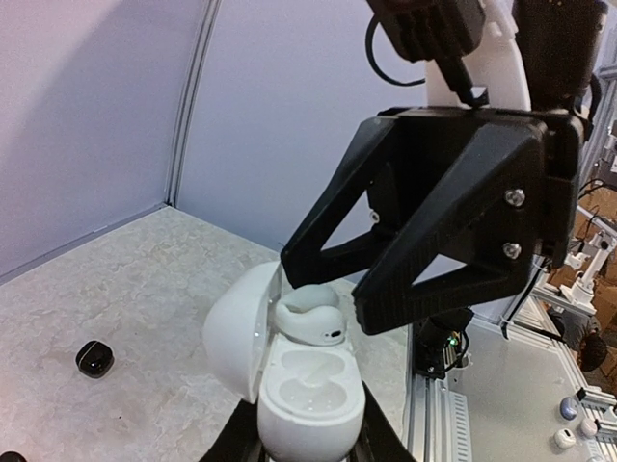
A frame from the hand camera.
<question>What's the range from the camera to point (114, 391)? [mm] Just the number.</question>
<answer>345</answer>
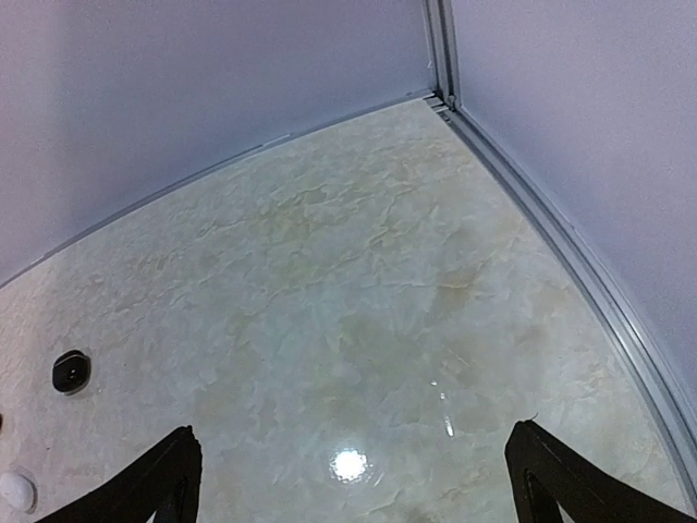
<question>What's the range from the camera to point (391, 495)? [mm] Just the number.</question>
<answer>216</answer>
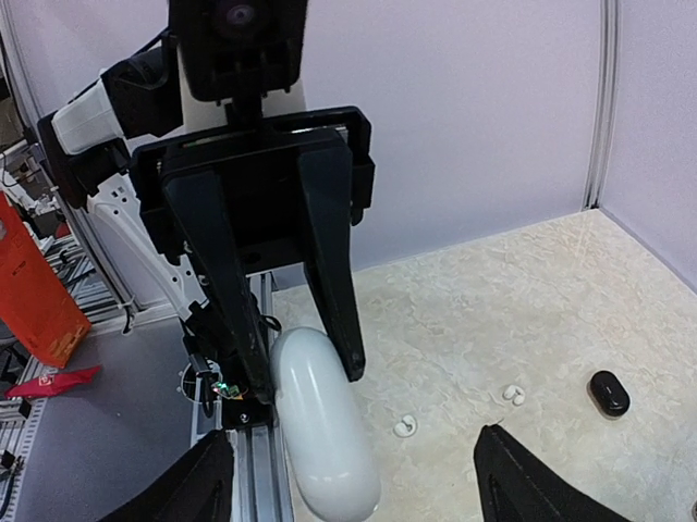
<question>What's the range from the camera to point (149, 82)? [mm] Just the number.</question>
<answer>196</answer>
